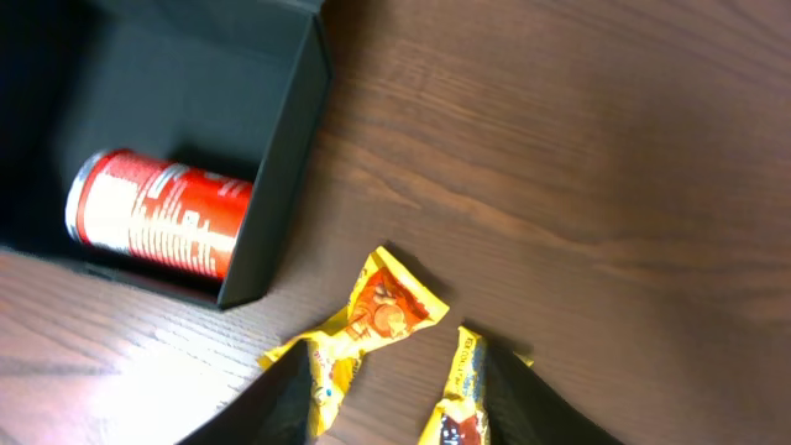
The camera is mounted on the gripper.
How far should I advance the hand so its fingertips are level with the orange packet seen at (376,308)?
14.0 cm from the fingertips.
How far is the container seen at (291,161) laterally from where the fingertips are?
About 6.9 cm to the left.
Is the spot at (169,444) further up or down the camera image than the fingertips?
The spot at (169,444) is further down in the camera image.
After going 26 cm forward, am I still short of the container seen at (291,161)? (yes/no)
no
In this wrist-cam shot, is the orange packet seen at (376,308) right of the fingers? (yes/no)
no
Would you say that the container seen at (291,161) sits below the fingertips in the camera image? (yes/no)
No.
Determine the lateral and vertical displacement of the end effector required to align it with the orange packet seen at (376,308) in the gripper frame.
Shift 1.1 cm to the left and 8.8 cm down.
